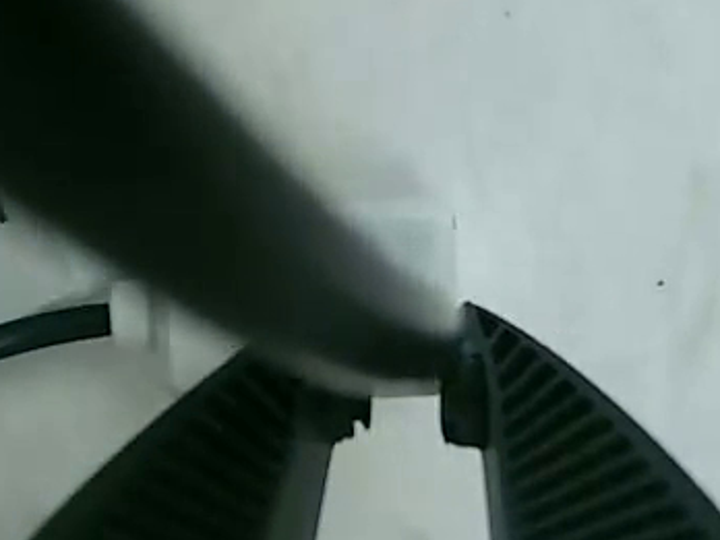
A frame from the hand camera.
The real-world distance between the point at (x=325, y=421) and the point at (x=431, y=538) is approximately 67 mm.
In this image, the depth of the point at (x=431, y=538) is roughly 172 mm.
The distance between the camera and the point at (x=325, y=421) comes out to 115 mm.
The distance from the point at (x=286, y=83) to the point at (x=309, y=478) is 83 mm.
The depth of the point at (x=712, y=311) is 163 mm.
